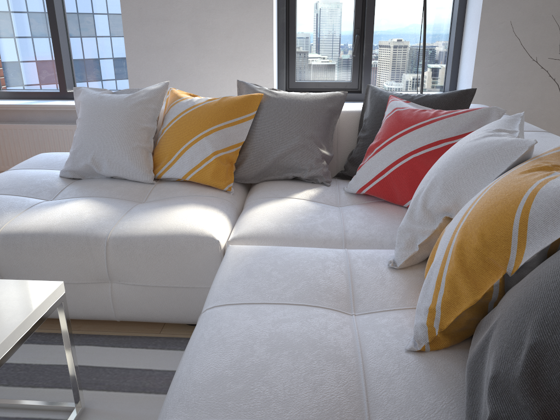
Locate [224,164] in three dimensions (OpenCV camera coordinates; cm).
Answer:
(-25, -21, 216)

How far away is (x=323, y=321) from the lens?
3.86ft

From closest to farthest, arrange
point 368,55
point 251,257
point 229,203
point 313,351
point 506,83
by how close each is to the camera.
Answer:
point 313,351
point 251,257
point 229,203
point 506,83
point 368,55

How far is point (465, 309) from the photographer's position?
3.28 feet

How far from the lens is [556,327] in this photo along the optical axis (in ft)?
2.27

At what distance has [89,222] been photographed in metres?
1.80

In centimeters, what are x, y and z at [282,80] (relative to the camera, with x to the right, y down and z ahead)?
(2, -96, 359)

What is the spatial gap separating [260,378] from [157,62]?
9.10 ft

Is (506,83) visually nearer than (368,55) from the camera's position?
Yes

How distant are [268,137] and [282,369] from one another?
1.38 meters

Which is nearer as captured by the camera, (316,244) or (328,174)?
(316,244)

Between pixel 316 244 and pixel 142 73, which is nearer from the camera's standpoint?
pixel 316 244

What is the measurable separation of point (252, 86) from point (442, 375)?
1710 millimetres

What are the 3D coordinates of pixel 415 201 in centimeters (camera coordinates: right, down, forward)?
(40, -2, 144)

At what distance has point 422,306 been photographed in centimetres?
108

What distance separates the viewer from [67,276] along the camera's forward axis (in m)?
1.75

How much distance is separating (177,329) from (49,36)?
2904mm

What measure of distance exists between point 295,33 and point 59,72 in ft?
5.93

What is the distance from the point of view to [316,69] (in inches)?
144

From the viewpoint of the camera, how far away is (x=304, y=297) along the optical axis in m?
1.28

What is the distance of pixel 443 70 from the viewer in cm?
360

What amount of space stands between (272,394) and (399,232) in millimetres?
687

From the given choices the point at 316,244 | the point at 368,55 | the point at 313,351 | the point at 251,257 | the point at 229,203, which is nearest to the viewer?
the point at 313,351
